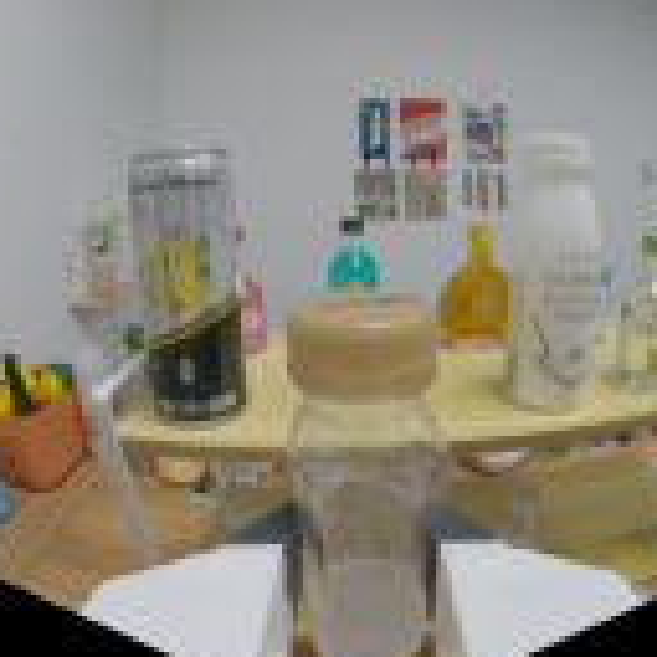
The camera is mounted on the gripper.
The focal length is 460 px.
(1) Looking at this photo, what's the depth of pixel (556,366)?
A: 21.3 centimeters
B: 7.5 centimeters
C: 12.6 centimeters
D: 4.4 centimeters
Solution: A: 21.3 centimeters
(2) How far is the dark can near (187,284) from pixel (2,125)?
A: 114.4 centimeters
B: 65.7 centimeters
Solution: A: 114.4 centimeters
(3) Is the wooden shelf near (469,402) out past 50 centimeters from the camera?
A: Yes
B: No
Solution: B: No
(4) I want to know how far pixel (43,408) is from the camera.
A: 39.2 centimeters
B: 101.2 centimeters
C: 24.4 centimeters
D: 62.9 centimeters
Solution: D: 62.9 centimeters
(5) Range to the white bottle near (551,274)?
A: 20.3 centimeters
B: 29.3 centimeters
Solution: A: 20.3 centimeters
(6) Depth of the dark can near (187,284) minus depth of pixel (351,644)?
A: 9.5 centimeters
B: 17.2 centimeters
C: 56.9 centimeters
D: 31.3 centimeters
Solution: A: 9.5 centimeters
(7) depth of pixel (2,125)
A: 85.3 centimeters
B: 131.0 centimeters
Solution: A: 85.3 centimeters
